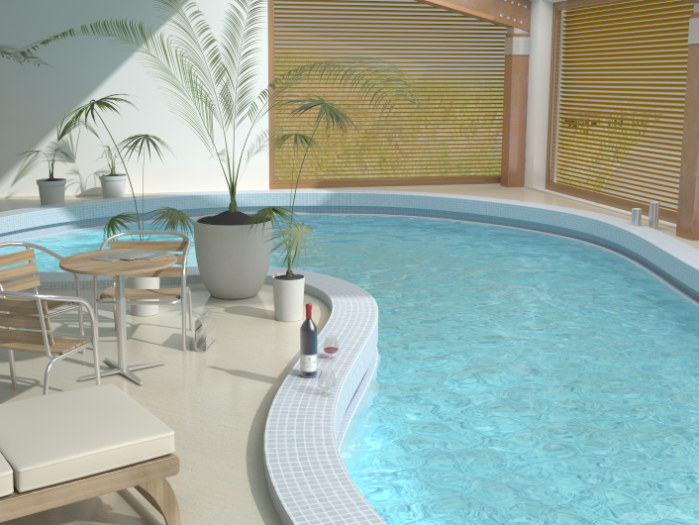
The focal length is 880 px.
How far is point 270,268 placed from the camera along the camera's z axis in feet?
26.5

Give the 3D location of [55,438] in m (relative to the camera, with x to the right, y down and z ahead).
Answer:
(-1.13, 0.68, 3.39)

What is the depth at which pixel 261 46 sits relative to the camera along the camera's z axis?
44.8 ft

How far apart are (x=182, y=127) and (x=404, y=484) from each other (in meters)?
10.0

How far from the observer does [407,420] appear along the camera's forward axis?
5451 mm

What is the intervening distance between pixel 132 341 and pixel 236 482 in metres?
2.36

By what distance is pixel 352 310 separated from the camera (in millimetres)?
6666

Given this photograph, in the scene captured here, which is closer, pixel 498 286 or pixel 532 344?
pixel 532 344

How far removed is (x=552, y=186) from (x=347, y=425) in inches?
388

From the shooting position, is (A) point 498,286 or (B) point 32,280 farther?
(A) point 498,286

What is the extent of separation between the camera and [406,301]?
27.2ft

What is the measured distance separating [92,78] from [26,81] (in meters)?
0.97

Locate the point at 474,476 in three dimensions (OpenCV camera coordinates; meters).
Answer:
(0.66, 1.13, 4.71)

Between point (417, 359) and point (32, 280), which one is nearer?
point (32, 280)

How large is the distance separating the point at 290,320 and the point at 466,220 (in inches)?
267

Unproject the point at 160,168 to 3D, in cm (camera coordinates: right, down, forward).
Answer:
(-296, -147, 1365)

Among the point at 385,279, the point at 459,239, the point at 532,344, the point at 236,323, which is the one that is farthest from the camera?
the point at 459,239

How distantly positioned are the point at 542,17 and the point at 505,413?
996 cm

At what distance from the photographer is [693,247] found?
9.70 metres

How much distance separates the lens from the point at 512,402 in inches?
227

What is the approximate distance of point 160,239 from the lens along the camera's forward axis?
1134 cm

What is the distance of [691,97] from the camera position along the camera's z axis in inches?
391

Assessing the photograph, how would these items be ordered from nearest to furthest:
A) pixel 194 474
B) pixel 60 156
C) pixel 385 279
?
pixel 194 474 < pixel 385 279 < pixel 60 156
